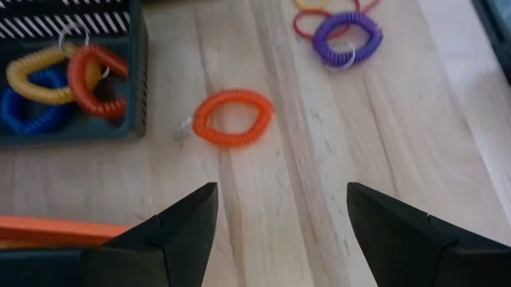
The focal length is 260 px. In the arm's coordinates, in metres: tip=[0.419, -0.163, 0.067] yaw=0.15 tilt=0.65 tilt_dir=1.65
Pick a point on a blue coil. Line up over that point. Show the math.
Blue coil: at (49, 78)
Where the gripper would land: (268, 204)
Error right in the picture ≈ -0.158 m
Error up in the picture ≈ 0.088 m
Picture right, in the arm's axes = (cos(yaw), sin(yaw)) = (cos(0.15), sin(0.15)) = (0.989, 0.149)
Picture up, in the arm's axes = (-sin(yaw), cos(yaw)) = (-0.149, 0.989)
Move = error right · picture right + error up · picture up = -0.158 · (0.989, 0.149) + 0.088 · (-0.149, 0.989) = (-0.169, 0.063) m
Goal = tip + move = (0.419, -0.163) + (-0.169, 0.063) = (0.250, -0.100) m
Length of the move = √((-0.169)² + 0.063²) = 0.180 m
Lined up before the move (within 0.02 m)? 0.180 ≥ 0.02, so no
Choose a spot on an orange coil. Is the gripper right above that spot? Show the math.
Orange coil: at (220, 139)
Where the gripper would land: (268, 204)
Error right in the picture ≈ -0.033 m
Error up in the picture ≈ 0.043 m
Picture right, in the arm's axes = (cos(yaw), sin(yaw)) = (cos(0.15), sin(0.15)) = (0.989, 0.149)
Picture up, in the arm's axes = (-sin(yaw), cos(yaw)) = (-0.149, 0.989)
Move = error right · picture right + error up · picture up = -0.033 · (0.989, 0.149) + 0.043 · (-0.149, 0.989) = (-0.039, 0.038) m
Goal = tip + move = (0.419, -0.163) + (-0.039, 0.038) = (0.380, -0.125) m
Length of the move = √((-0.039)² + 0.038²) = 0.054 m
Lined up (within 0.02 m)? 0.054 ≥ 0.02, so no
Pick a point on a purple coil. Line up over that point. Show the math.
Purple coil: at (338, 60)
Where the gripper would land: (268, 204)
Error right in the picture ≈ 0.053 m
Error up in the picture ≈ 0.104 m
Picture right, in the arm's axes = (cos(yaw), sin(yaw)) = (cos(0.15), sin(0.15)) = (0.989, 0.149)
Picture up, in the arm's axes = (-sin(yaw), cos(yaw)) = (-0.149, 0.989)
Move = error right · picture right + error up · picture up = 0.053 · (0.989, 0.149) + 0.104 · (-0.149, 0.989) = (0.037, 0.111) m
Goal = tip + move = (0.419, -0.163) + (0.037, 0.111) = (0.456, -0.052) m
Length of the move = √(0.037² + 0.111²) = 0.117 m
Lined up before the move (within 0.02 m)? 0.117 ≥ 0.02, so no
